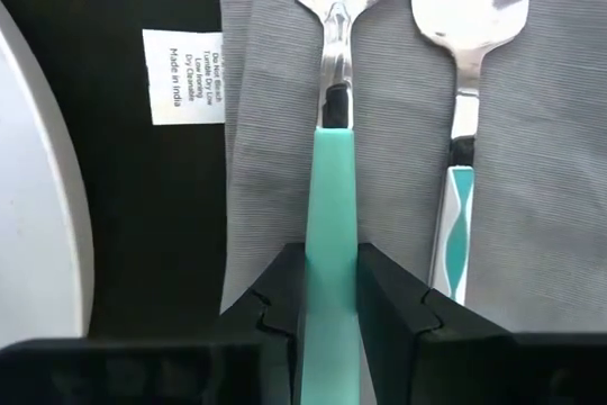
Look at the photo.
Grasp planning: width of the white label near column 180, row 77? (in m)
0.022 meters
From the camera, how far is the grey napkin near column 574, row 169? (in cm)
10.7 centimeters
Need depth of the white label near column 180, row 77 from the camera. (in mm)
104 millimeters
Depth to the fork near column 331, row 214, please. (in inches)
3.8 inches
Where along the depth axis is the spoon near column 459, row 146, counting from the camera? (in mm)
101 millimeters
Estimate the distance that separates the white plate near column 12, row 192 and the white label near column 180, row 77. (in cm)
6.4 centimeters
